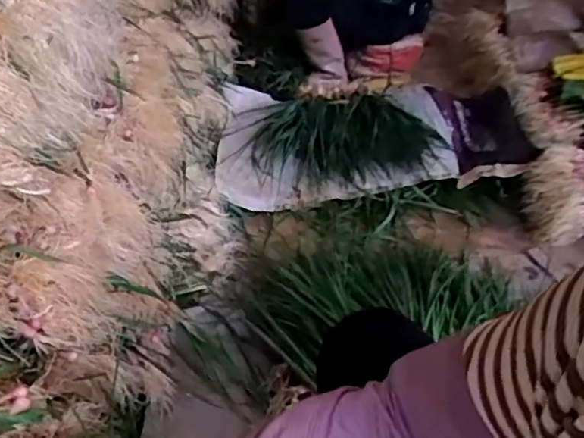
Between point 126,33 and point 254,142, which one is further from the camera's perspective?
point 254,142

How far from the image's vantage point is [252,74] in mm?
2274

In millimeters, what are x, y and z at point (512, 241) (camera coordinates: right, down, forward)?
(562, 57, 1550)

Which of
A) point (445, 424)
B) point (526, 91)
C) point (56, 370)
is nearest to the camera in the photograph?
point (445, 424)

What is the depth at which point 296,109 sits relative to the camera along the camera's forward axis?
1.874 metres

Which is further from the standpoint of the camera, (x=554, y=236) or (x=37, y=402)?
(x=554, y=236)

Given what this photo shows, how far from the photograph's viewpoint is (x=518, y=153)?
176.8cm

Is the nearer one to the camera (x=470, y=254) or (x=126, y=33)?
(x=126, y=33)

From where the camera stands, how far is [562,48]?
253.4 cm

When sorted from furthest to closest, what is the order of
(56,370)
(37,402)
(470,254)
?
(470,254) → (56,370) → (37,402)

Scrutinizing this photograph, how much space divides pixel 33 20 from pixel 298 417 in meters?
0.470

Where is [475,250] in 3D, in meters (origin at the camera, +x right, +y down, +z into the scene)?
(0.455, 0.078, 1.505)

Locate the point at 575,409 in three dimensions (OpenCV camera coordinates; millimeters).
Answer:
(129, 87, 277)

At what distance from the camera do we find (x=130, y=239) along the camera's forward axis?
830 mm

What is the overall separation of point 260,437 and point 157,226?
644mm

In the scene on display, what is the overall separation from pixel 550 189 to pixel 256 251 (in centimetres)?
76.4

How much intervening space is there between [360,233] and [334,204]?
11.2cm

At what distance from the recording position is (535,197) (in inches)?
62.49

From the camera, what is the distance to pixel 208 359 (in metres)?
1.136

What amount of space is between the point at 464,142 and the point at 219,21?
98.8cm

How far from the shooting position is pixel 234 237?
144.3 cm

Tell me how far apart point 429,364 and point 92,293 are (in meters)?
0.446

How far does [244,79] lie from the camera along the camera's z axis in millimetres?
2258
